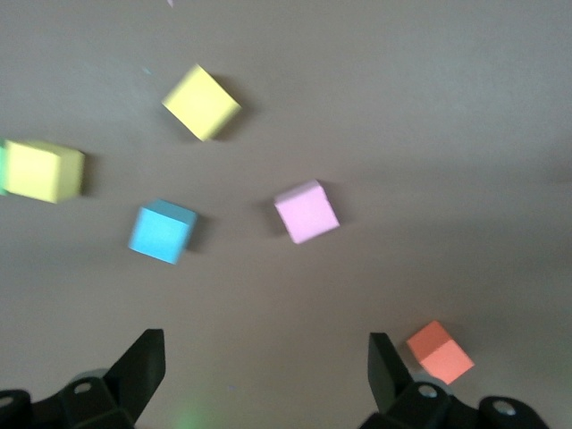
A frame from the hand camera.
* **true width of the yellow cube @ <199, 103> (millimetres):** 69
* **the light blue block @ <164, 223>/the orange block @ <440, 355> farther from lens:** orange block
